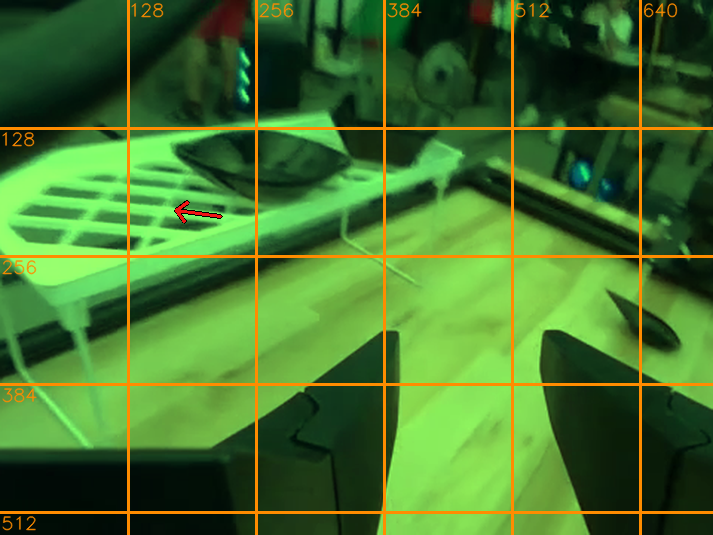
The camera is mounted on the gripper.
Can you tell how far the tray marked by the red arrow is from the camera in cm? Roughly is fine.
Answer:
31 centimeters
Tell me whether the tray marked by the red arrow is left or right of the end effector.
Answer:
Left
